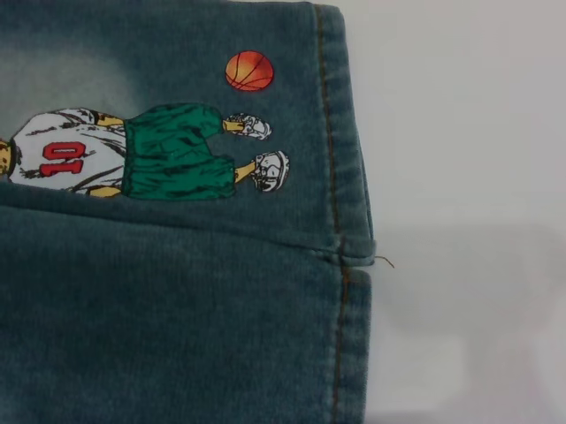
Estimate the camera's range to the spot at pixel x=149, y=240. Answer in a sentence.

The z-distance from the camera to the spot at pixel x=149, y=240 is 24.7cm.

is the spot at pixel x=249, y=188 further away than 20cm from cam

Yes

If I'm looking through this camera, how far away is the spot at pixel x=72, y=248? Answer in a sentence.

The spot at pixel x=72, y=248 is at a depth of 24.1cm.

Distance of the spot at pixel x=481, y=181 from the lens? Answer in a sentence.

The camera is separated from the spot at pixel x=481, y=181 by 28.6cm.

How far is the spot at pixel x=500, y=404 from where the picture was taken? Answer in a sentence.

The spot at pixel x=500, y=404 lies at roughly 24.1cm from the camera.

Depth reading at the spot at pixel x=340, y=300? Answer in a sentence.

The camera depth at the spot at pixel x=340, y=300 is 25.1cm.

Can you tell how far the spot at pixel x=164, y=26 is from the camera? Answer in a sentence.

The image puts the spot at pixel x=164, y=26 at a depth of 31.2cm.

